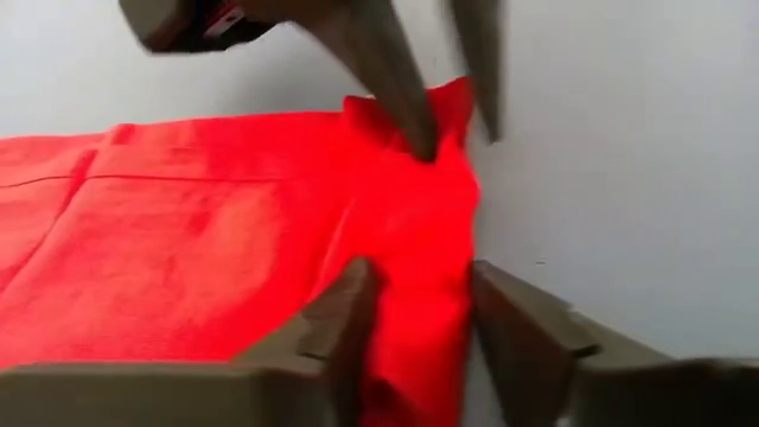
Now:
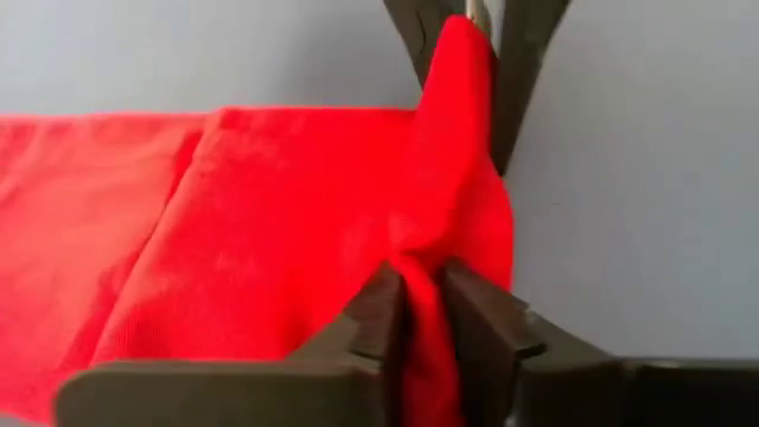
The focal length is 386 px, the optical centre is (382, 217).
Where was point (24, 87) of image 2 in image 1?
out of view
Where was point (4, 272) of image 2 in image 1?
out of view
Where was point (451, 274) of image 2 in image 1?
on the gripper
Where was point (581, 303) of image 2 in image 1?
hidden
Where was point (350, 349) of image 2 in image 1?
on the gripper
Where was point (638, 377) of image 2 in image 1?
on the gripper
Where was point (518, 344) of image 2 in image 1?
on the gripper
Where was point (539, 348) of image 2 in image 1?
on the gripper
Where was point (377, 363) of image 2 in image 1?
on the gripper
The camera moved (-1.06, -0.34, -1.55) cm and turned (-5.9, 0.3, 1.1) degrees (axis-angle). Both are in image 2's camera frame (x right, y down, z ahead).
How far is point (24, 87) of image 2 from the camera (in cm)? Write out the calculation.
Same point in image 1: out of view, so can't triangulate
Depth by eye ≈ 19.5 cm
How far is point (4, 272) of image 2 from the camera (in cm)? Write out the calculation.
Same point in image 1: out of view, so can't triangulate
Depth by eye ≈ 14.2 cm
